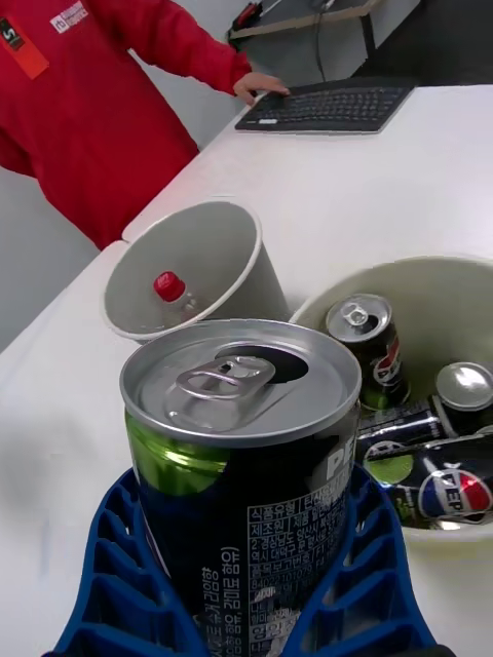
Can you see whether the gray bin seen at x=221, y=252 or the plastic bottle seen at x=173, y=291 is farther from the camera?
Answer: gray bin
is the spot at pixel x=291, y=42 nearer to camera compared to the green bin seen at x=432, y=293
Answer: nope
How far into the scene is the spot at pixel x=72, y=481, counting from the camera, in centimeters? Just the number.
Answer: 62.9
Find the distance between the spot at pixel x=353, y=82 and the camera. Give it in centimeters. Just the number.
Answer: 94.8
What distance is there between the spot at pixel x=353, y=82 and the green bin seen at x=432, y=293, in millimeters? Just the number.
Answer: 835
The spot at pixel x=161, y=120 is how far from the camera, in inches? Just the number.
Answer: 42.1
